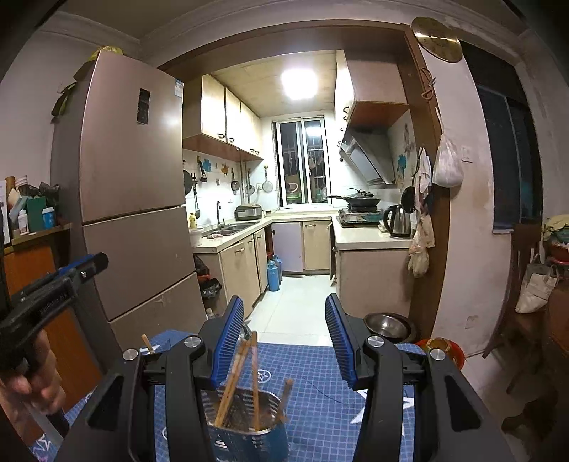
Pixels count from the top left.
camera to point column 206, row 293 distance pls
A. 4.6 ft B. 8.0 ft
A.
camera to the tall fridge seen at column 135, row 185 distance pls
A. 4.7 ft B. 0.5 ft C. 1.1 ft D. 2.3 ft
D.
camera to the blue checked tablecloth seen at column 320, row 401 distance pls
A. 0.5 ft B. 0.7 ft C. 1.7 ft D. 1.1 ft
D.
